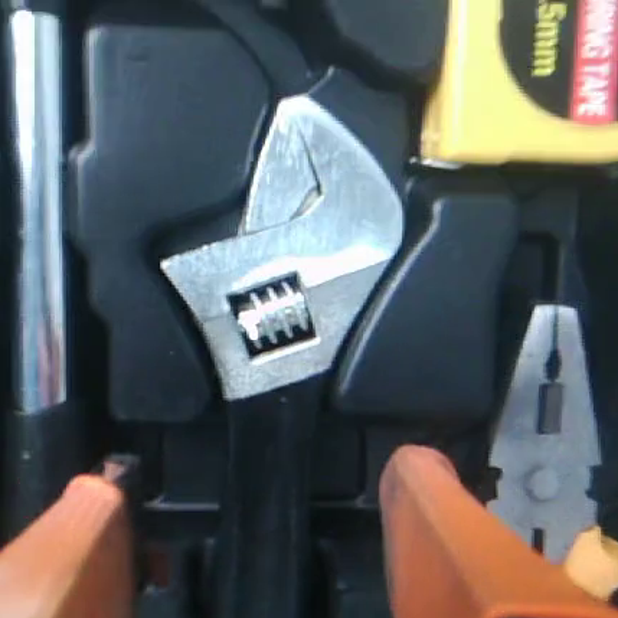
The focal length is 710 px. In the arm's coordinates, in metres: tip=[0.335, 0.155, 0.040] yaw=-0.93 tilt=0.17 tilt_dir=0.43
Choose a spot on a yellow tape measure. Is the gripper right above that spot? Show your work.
Yellow tape measure: pixel (578, 72)
Spot straight below the gripper: (262, 441)
Error right in the image ≈ 0.057 m
Error up in the image ≈ 0.075 m
Image right, in the arm's axes = (cos(yaw), sin(yaw)) = (cos(-0.93), sin(-0.93)) = (0.598, -0.802)
Image up, in the arm's axes = (-sin(yaw), cos(yaw)) = (0.802, 0.598)
Move = error right × image right + error up × image up = 0.057 × (0.598, -0.802) + 0.075 × (0.802, 0.598) = (0.094, -0.001) m
Goal = tip + move = (0.335, 0.155) + (0.094, -0.001) = (0.429, 0.154) m
Distance to move = √(0.094² + (-0.001)²) = 0.094 m
Lined up (within 0.02 m)? 0.094 ≥ 0.02, so no
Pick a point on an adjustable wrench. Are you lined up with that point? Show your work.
Adjustable wrench: pixel (280, 303)
Spot straight below the gripper: (262, 441)
Error right in the image ≈ 0.003 m
Error up in the image ≈ 0.029 m
Image right, in the arm's axes = (cos(yaw), sin(yaw)) = (cos(-0.93), sin(-0.93)) = (0.598, -0.802)
Image up, in the arm's axes = (-sin(yaw), cos(yaw)) = (0.802, 0.598)
Move = error right × image right + error up × image up = 0.003 × (0.598, -0.802) + 0.029 × (0.802, 0.598) = (0.025, 0.015) m
Goal = tip + move = (0.335, 0.155) + (0.025, 0.015) = (0.360, 0.170) m
Distance to move = √(0.025² + 0.015²) = 0.029 m
Lined up (within 0.02 m)? 0.029 ≥ 0.02, so no
